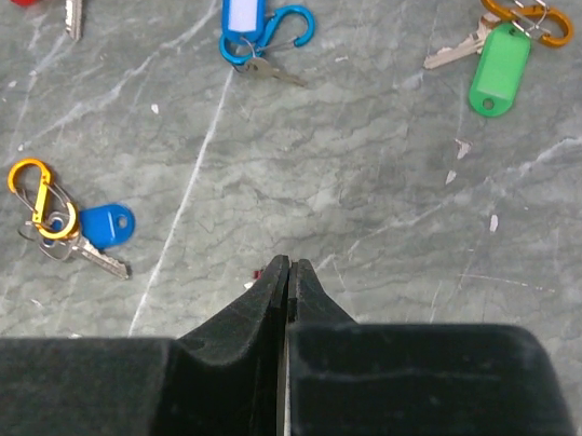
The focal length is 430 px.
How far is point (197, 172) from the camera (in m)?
0.226
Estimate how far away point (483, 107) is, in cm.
21.7
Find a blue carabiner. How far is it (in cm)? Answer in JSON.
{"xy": [294, 9], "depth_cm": 22.3}
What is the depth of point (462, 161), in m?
0.217
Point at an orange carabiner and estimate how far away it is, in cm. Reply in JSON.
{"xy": [533, 14], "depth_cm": 21.3}
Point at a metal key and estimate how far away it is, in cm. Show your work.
Pixel: (258, 67)
Edge pixels: (246, 63), (298, 76)
Size in the image = sqrt((298 - 246)^2 + (76 - 63)^2) = 54 px
Physical size: about 2.8 cm
Distance from the camera = focal length * physical size / size in the image = 430 * 2.8 / 54 = 22.3 cm
